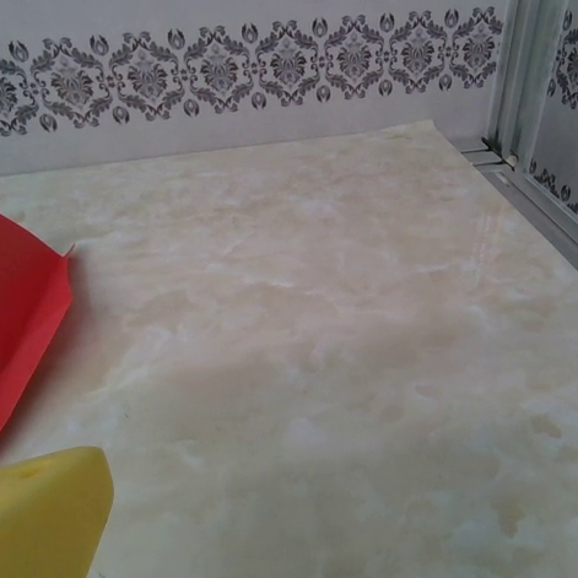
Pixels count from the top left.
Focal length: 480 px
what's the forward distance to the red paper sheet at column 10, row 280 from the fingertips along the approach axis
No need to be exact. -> 18 centimeters
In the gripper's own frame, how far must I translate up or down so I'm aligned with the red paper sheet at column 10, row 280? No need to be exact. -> down 4 centimeters
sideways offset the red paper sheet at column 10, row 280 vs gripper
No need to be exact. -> left 19 centimeters
